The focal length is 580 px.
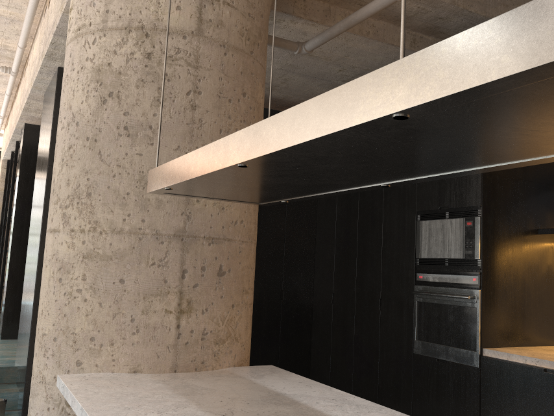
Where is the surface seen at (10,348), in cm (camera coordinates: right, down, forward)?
(-282, 148, 620)

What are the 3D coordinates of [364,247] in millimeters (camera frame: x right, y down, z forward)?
(796, 358, 5193)

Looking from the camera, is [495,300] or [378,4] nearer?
[378,4]

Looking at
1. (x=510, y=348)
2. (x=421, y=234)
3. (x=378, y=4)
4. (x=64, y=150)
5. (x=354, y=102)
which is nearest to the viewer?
(x=354, y=102)

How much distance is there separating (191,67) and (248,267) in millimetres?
1019

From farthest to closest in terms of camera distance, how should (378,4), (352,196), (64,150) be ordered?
(352,196) → (378,4) → (64,150)

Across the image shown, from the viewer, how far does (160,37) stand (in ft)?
8.76

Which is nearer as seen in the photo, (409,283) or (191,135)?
(191,135)

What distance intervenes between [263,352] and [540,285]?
2.61 metres

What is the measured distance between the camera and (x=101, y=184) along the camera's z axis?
262 centimetres

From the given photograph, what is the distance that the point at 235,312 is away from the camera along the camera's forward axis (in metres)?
2.80

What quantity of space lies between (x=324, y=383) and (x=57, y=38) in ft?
12.5

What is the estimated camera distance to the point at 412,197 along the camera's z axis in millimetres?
4678

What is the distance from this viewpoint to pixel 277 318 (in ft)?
18.6

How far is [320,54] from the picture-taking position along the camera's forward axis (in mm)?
4623

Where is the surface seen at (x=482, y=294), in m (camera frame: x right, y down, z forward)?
(1.43, 0.60, 3.98)

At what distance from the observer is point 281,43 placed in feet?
12.9

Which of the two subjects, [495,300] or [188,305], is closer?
[188,305]

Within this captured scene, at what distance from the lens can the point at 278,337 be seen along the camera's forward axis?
18.6ft

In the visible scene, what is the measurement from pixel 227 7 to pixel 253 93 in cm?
44

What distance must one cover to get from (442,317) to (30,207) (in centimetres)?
507

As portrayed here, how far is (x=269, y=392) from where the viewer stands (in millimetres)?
2260

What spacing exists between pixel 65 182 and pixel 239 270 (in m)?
0.92
